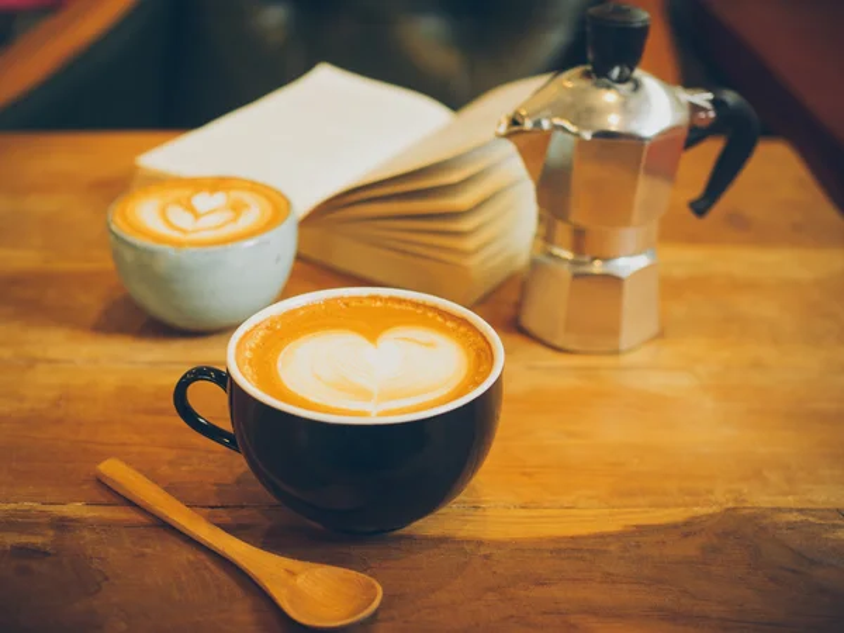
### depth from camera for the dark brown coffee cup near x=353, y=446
It's 0.552 meters away.

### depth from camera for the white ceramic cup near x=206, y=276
It's 0.724 meters away.

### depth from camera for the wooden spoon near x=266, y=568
It's 0.587 meters away.

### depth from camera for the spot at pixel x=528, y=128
It's 0.721 meters away.

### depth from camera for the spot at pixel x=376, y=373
It's 0.598 meters away.

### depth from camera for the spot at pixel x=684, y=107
It's 0.729 meters away.

